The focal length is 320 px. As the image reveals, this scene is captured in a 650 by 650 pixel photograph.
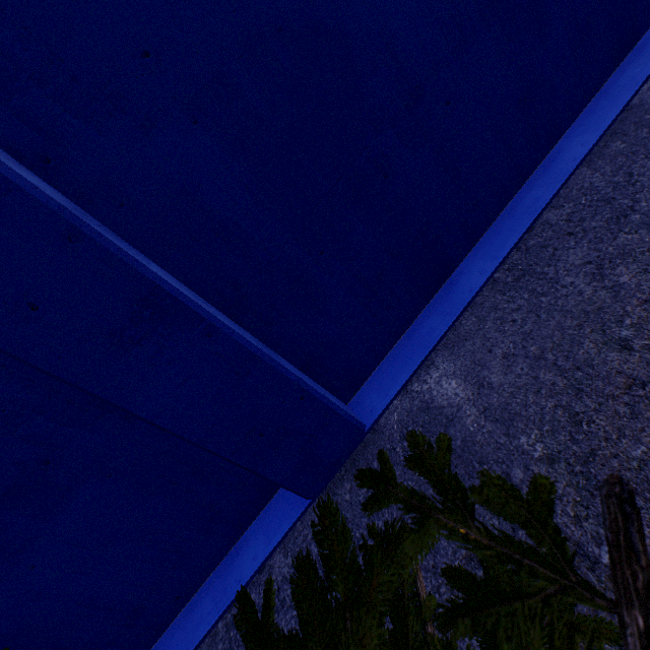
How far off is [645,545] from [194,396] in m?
2.68

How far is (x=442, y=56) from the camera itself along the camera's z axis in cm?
326

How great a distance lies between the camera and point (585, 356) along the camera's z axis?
8.19 feet

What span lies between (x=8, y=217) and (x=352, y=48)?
2967 mm

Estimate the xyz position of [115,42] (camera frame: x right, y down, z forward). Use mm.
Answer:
(-1461, -1970, 2264)

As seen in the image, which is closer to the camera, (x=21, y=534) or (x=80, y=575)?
(x=21, y=534)

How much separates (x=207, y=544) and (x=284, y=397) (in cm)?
214

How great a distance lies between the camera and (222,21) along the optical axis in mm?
2477

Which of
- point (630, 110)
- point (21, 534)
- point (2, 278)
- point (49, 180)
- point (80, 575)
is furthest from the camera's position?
point (630, 110)

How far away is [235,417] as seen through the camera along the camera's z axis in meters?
2.82

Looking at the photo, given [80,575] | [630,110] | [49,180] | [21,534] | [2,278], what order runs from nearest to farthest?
[2,278] → [49,180] → [21,534] → [80,575] → [630,110]

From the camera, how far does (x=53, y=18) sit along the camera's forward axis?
2.12 meters

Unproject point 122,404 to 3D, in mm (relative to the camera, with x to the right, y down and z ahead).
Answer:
(-1514, 596, 2428)

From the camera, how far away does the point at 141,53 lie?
2334 mm

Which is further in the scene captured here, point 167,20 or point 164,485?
point 164,485

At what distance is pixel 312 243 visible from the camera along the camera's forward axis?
10.6 ft

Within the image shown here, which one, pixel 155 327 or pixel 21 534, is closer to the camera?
pixel 155 327

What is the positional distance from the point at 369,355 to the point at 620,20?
17.3 feet

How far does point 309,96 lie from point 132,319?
7.81ft

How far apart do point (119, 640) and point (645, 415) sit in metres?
5.30

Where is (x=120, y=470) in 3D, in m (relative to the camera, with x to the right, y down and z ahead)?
(-1.91, 1.36, 3.04)

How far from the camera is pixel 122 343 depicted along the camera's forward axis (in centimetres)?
232

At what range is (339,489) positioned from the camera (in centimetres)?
332
